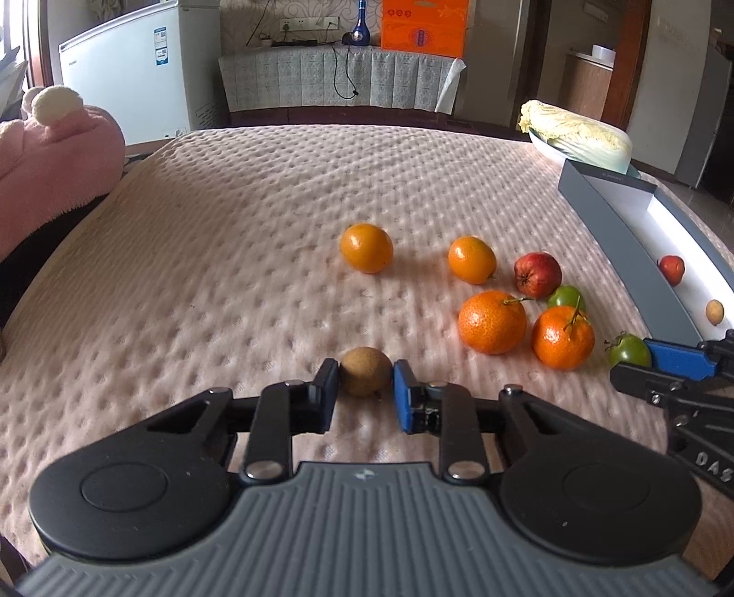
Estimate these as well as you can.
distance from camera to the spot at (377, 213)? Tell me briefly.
Maybe 29.6 centimetres.
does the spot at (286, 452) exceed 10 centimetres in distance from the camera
No
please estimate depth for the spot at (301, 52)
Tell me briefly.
About 136.7 centimetres.
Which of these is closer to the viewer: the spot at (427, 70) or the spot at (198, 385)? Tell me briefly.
The spot at (198, 385) is closest.
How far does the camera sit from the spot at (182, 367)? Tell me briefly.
17.0 centimetres from the camera.
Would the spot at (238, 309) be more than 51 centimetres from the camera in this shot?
No
